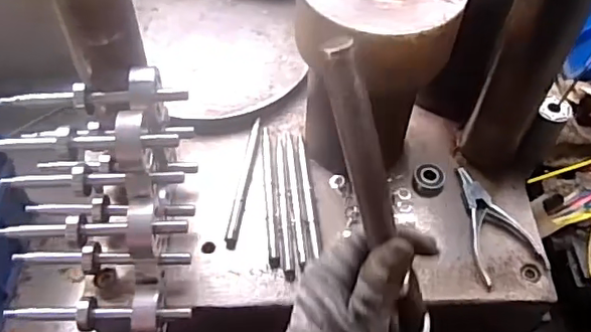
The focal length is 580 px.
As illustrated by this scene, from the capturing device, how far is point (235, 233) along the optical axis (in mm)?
594

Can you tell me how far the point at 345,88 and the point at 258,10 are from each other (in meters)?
0.51

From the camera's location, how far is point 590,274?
674 millimetres

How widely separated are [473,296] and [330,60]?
1.134ft

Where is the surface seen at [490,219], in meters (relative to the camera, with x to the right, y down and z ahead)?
(0.205, 0.057, 0.609)

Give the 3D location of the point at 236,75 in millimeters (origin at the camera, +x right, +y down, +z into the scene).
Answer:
(-72, -109, 707)

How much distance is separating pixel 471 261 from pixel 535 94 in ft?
0.58

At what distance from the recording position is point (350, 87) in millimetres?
317

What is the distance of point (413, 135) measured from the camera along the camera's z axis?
678 millimetres

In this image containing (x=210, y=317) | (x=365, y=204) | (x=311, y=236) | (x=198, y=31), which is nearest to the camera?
(x=365, y=204)

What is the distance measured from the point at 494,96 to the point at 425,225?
15.0 centimetres

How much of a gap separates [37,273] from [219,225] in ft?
1.88

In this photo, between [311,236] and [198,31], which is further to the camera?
[198,31]

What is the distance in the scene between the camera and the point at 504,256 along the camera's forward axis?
59.1cm

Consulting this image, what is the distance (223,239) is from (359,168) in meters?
0.28

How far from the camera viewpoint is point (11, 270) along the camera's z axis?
101.2 centimetres

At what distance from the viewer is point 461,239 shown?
1.957ft

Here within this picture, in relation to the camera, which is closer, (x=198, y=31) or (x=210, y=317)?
(x=198, y=31)

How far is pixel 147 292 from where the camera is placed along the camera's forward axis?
0.52 metres

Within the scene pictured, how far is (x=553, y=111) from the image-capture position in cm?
60.8

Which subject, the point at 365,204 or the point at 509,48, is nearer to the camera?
the point at 365,204

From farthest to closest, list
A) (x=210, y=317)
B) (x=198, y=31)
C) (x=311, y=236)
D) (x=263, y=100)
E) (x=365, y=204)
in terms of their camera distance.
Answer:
(x=210, y=317) → (x=198, y=31) → (x=263, y=100) → (x=311, y=236) → (x=365, y=204)

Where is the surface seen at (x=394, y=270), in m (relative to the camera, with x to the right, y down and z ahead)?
(0.061, 0.065, 0.362)
